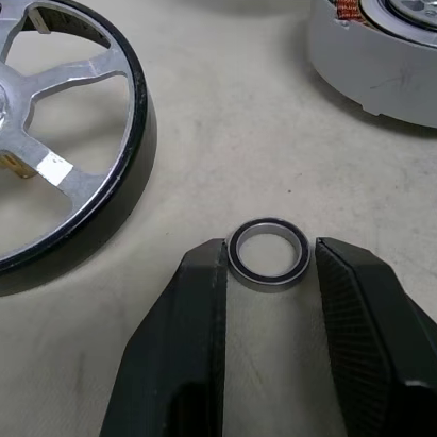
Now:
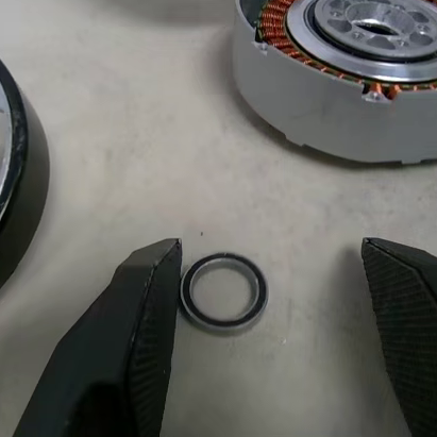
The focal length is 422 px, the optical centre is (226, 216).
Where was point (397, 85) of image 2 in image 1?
out of view
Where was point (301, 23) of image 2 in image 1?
[375, 5]
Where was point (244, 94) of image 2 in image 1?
[321, 71]
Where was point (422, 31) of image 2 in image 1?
out of view
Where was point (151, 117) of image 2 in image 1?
[234, 94]
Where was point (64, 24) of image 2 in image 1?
[146, 17]
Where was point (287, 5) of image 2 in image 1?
out of view
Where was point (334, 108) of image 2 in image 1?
[414, 76]
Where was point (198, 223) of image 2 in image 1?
[285, 182]
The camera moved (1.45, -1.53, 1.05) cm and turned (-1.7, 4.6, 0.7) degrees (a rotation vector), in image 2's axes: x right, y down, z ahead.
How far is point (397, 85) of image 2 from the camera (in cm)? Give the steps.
In image 1: out of view, so can't triangulate
Depth ~ 11.3 cm
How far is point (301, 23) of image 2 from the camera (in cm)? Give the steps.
In image 1: (375, 5)
Lens distortion: small
With the camera's turn undone = (375, 5) rotated by (1.7, -4.6, -0.7) degrees = (337, -7)
Disparity in x = 337 - 301 = 36 px
Pixels from centre = 337 - 226 = 111 px
Depth = (focal length * move right - pixels from centre * move ahead) / disparity = (422 * 1.45 - 111 * 1.05) / 36 = (611.9 - 116.55) / 36 = 495.35 / 36 = 13.8 cm
